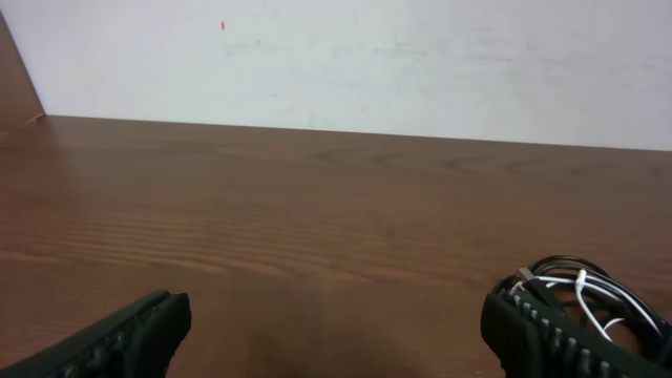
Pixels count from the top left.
I need to know which of the pale wall located at (420, 51) and point (155, 234) is farther from the camera.
Options: the pale wall located at (420, 51) | point (155, 234)

the pale wall located at (420, 51)

Distance, the pale wall located at (420, 51) to point (70, 173)?
Options: 28.1 cm | 53.3 cm | 14.8 cm

53.3 cm

How much further away from here is point (553, 143) than point (301, 177)?
Options: 7.0 cm | 13.4 cm

13.4 cm

Distance between point (553, 143) and point (119, 305) please
Options: 135.8 cm | 68.0 cm

68.0 cm

Would you say point (70, 173) or point (563, 106) is farther from the camera?
Options: point (563, 106) | point (70, 173)

point (563, 106)

Quick one: depth of point (119, 305)?
Options: 50.3 cm | 28.4 cm

28.4 cm

Please report the distance between the lens and point (102, 255).
Options: 33.0 cm | 63.0 cm

33.0 cm

